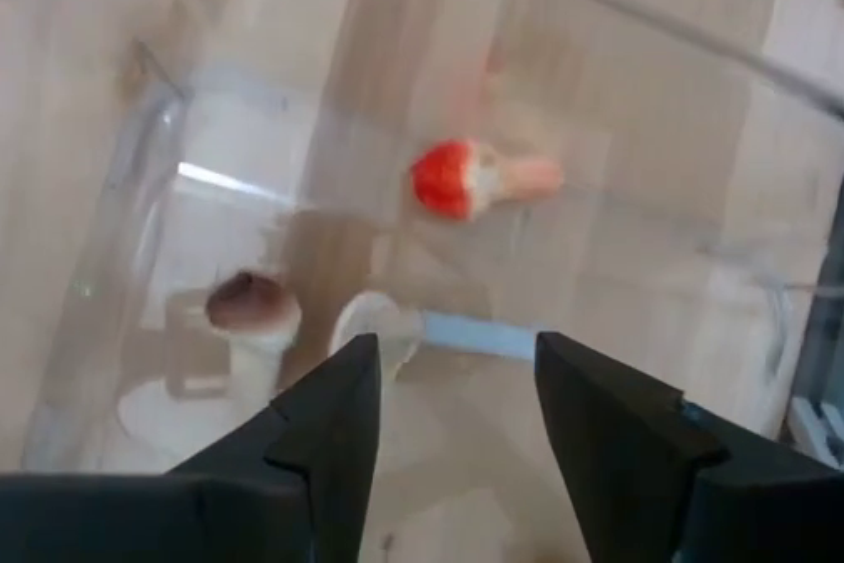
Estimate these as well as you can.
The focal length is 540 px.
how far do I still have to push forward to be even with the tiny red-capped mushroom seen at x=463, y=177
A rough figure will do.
5 cm.

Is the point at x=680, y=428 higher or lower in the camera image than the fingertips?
Lower.

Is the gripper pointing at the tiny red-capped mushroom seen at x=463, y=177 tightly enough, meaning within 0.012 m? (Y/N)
N.

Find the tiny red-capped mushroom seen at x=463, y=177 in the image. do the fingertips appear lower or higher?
Lower.

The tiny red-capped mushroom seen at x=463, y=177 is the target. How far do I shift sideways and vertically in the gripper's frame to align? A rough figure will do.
1 cm right; 3 cm up.

